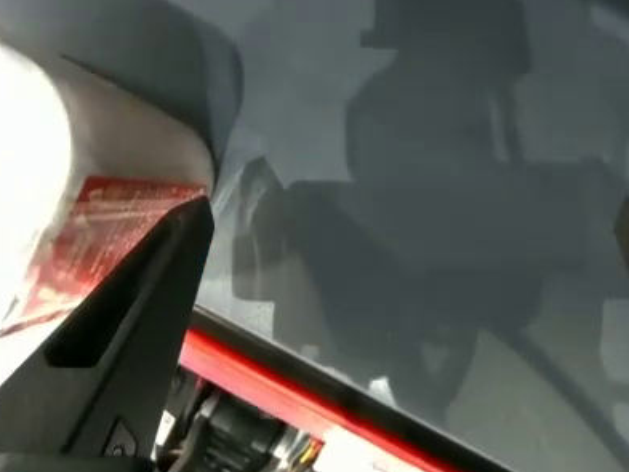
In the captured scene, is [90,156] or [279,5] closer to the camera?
[90,156]

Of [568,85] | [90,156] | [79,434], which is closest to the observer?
[79,434]

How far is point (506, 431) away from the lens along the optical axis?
15.5 cm

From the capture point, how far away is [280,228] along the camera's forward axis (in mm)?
164

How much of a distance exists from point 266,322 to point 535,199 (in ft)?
0.295

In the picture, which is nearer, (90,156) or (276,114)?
(90,156)

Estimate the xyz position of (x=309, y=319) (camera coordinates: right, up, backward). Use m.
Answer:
(-0.001, -0.026, -0.164)

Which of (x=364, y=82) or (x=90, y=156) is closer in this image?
(x=90, y=156)

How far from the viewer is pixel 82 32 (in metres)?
0.173

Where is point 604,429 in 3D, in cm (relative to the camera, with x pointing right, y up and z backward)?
(8.7, -5.8, -15.0)

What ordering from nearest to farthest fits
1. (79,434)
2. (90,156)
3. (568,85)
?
(79,434), (90,156), (568,85)

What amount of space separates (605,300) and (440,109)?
75 mm

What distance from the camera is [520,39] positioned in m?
0.150

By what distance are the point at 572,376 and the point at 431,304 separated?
0.047m

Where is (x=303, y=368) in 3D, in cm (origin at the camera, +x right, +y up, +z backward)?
(-0.3, -4.2, -16.6)

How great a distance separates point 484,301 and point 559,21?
8.6 centimetres

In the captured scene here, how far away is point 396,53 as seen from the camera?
156 mm

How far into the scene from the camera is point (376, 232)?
159mm

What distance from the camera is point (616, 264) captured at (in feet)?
0.481

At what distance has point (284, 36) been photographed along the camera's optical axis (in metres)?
0.162

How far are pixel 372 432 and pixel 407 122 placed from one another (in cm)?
9.6

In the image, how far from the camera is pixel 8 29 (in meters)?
0.177

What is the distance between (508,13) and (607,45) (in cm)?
3.0
